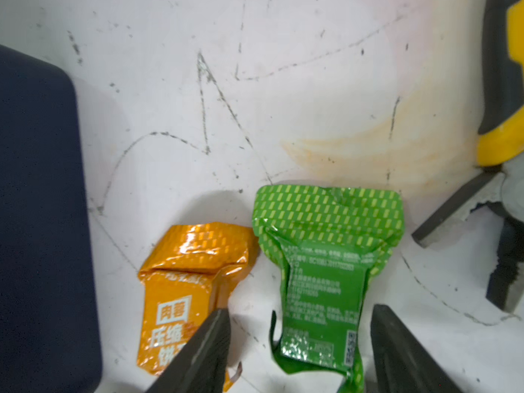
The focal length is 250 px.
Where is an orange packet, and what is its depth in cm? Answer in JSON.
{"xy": [191, 273], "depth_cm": 12.1}
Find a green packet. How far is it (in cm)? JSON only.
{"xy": [330, 233], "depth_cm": 11.6}
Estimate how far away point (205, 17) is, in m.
0.132
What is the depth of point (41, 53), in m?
0.149
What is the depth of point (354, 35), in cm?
12.1
